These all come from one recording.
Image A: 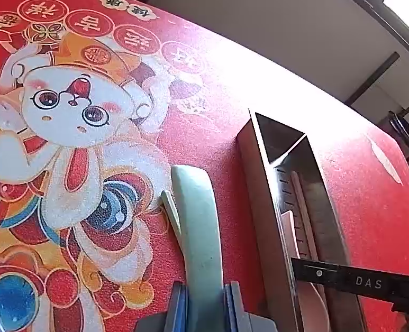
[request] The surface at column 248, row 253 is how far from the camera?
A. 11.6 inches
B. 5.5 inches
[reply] A
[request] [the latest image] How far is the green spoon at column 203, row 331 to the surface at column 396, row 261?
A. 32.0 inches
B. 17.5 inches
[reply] B
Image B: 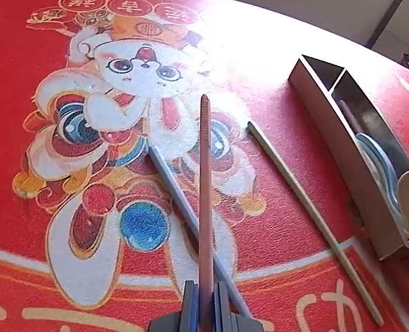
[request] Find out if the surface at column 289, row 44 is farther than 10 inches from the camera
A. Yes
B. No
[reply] A
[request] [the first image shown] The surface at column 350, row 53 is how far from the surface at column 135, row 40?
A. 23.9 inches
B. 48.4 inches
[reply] B
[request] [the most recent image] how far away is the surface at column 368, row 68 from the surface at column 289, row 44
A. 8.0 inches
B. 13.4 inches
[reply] A
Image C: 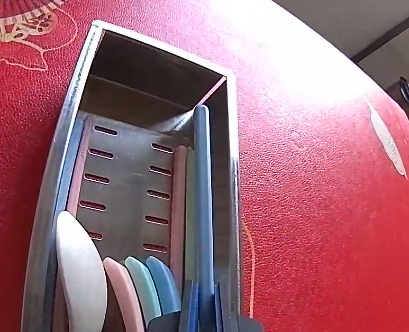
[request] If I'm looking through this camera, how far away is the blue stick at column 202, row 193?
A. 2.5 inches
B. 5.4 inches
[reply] B
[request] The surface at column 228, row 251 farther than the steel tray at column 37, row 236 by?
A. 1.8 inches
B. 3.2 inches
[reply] A
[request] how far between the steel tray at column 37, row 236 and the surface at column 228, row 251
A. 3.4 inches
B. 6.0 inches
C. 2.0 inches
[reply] A
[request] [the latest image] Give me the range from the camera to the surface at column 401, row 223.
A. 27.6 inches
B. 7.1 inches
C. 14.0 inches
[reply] C
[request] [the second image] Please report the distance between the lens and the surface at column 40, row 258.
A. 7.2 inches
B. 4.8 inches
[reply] A
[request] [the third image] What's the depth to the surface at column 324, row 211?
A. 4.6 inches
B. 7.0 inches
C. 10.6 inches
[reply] C
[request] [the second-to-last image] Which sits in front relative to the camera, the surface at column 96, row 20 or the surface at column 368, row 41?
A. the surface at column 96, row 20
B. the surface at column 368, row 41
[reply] A
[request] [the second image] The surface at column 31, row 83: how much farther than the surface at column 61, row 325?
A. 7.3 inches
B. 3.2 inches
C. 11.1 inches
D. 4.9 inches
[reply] D
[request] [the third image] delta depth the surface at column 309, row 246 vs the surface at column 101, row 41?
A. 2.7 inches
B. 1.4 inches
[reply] A
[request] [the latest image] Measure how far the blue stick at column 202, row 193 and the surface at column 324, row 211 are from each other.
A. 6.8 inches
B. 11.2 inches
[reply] A
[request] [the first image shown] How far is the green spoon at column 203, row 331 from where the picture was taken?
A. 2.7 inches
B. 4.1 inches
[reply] B
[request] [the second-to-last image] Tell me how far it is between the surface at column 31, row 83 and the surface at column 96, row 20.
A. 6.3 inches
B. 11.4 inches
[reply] A
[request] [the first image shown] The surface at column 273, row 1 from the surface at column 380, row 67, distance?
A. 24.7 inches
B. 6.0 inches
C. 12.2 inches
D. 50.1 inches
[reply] A
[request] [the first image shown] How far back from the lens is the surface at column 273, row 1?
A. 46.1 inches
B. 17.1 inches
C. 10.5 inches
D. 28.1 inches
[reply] A
